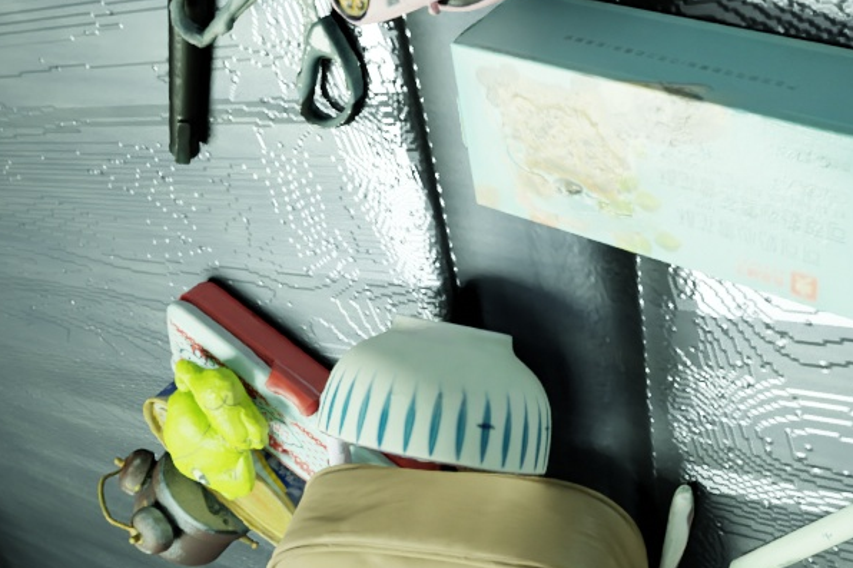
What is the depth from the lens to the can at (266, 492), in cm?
88.8
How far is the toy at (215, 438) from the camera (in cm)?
81.3
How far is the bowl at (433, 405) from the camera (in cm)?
64.9
